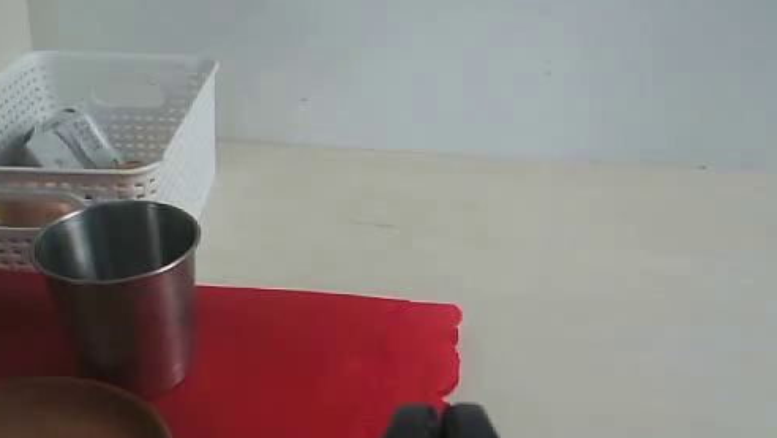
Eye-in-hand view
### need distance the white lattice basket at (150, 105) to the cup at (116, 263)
about 25.0 cm

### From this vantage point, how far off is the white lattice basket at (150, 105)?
about 62.8 cm

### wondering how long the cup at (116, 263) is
about 9.3 cm

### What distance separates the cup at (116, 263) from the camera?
about 41.8 cm

